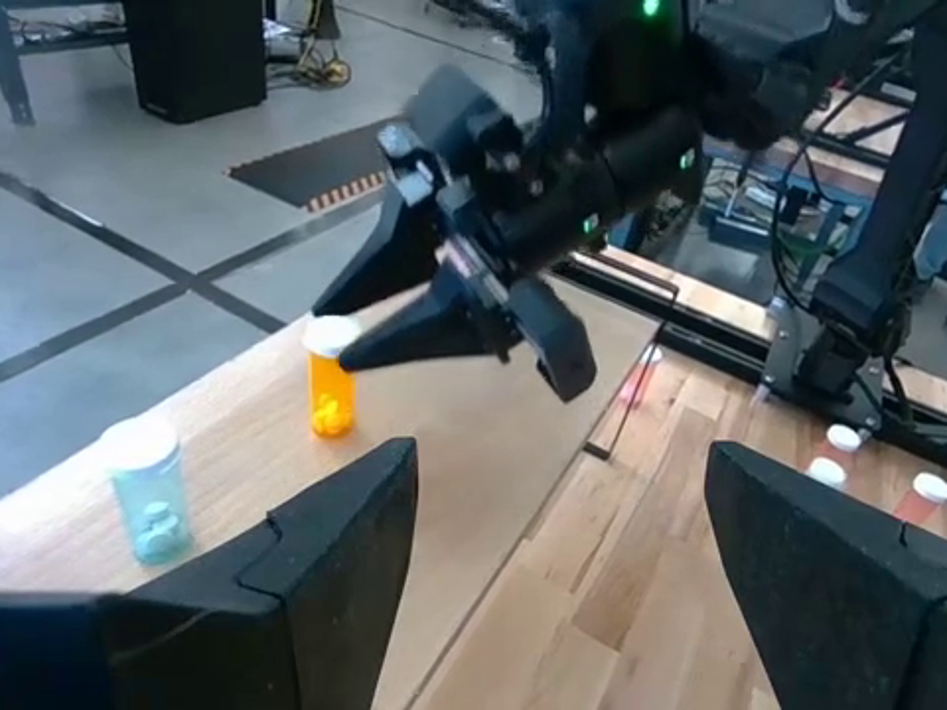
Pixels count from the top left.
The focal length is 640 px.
- Is the orange bottle seen at column 330, row 334 positioned to the left or right of the gripper in this frame?
- left
- At what distance from the camera does the orange bottle seen at column 330, row 334 appear?
- roughly 12.2 inches
